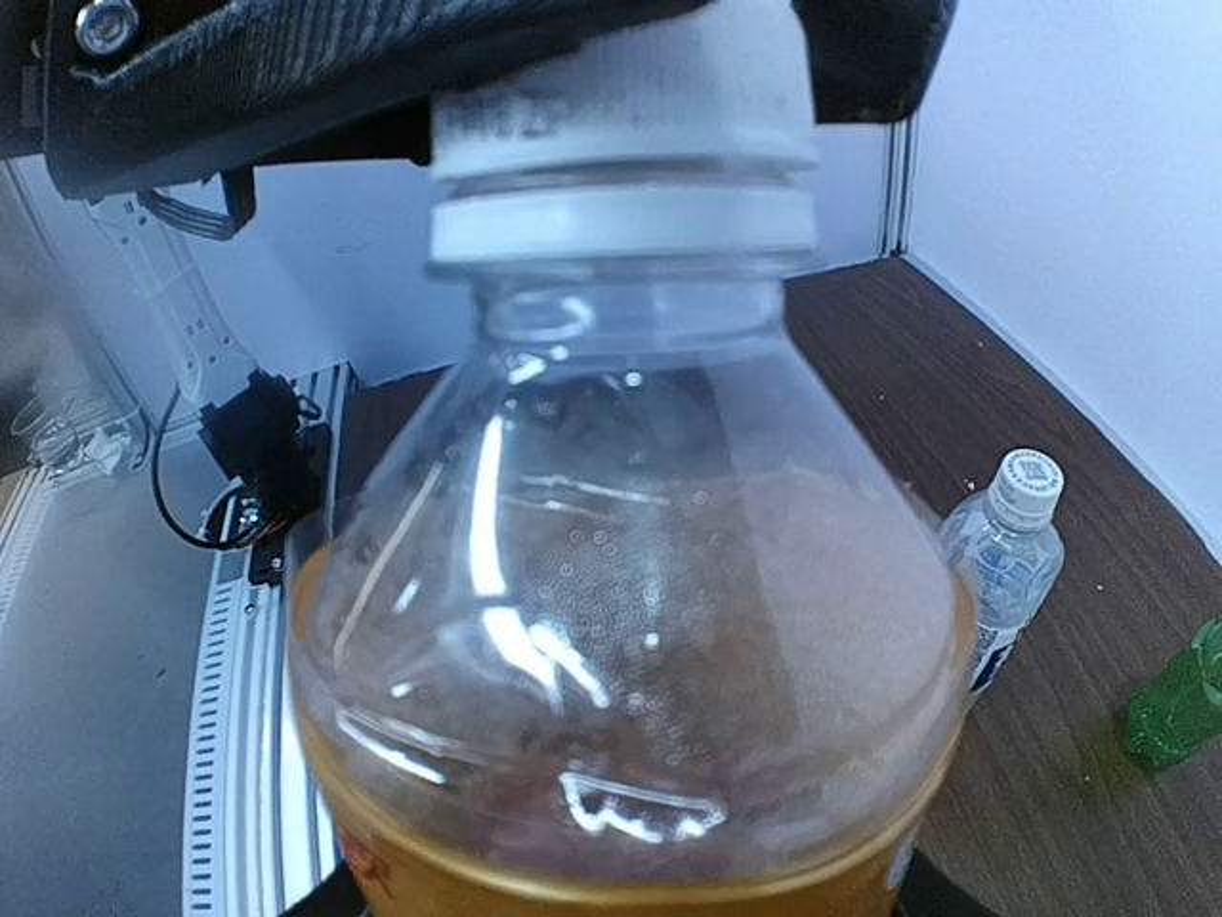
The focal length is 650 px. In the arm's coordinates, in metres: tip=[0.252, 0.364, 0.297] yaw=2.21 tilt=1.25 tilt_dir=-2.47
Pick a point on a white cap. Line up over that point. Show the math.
White cap: pixel (1024, 491)
Spot straight below the gripper: (630, 802)
Offset right in the image ≈ 0.154 m
Offset up in the image ≈ 0.127 m
Image right, in the arm's axes = (cos(yaw), sin(yaw)) = (cos(2.21), sin(2.21)) = (-0.597, 0.803)
Image up, in the arm's axes = (-sin(yaw), cos(yaw)) = (-0.803, -0.597)
Move = offset right × image right + offset up × image up = 0.154 × (-0.597, 0.803) + 0.127 × (-0.803, -0.597) = (-0.194, 0.048) m
Goal = tip + move = (0.252, 0.364) + (-0.194, 0.048) = (0.058, 0.412) m
Length of the move = √((-0.194)² + 0.048²) = 0.200 m
Lined up to begin with (within 0.02 m)? 0.200 ≥ 0.02, so no
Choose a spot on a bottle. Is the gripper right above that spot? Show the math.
Bottle: pixel (1003, 545)
Spot straight below the gripper: (630, 802)
Offset right in the image ≈ 0.154 m
Offset up in the image ≈ 0.126 m
Image right, in the arm's axes = (cos(yaw), sin(yaw)) = (cos(2.21), sin(2.21)) = (-0.597, 0.803)
Image up, in the arm's axes = (-sin(yaw), cos(yaw)) = (-0.803, -0.597)
Move = offset right × image right + offset up × image up = 0.154 × (-0.597, 0.803) + 0.126 × (-0.803, -0.597) = (-0.193, 0.048) m
Goal = tip + move = (0.252, 0.364) + (-0.193, 0.048) = (0.059, 0.412) m
Length of the move = √((-0.193)² + 0.048²) = 0.199 m
Lined up (within 0.02 m)? 0.199 ≥ 0.02, so no
